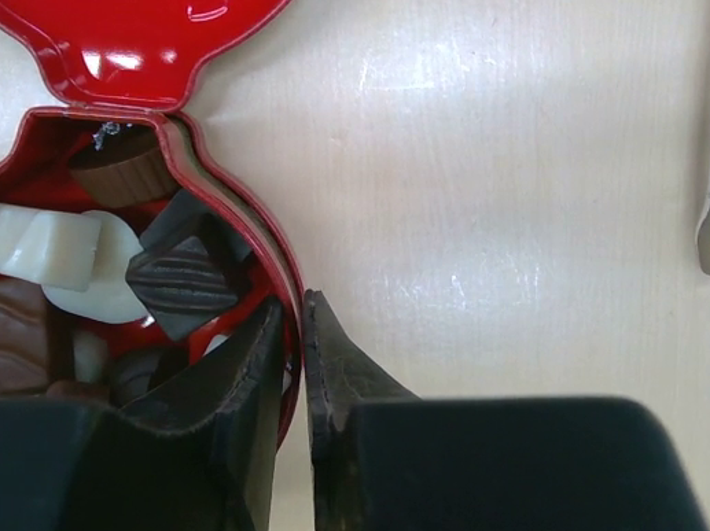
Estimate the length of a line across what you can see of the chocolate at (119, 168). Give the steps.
Actual size ≈ 2.0 cm
Edge pixels: (107, 137), (134, 203)
Apparent size = √((134 − 107)² + (203 − 137)²) = 71 px
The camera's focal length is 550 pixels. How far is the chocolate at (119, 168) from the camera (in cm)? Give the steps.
Distance from the camera = focal length × actual size ÷ apparent size = 550 × 2.0 ÷ 71 = 15.5 cm
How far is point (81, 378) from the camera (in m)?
0.161
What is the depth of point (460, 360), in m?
0.182
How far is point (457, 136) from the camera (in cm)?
16.8
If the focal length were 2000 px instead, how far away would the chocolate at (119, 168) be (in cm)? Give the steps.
Distance from the camera = focal length × actual size ÷ apparent size = 2000 × 2.0 ÷ 71 = 56.3 cm
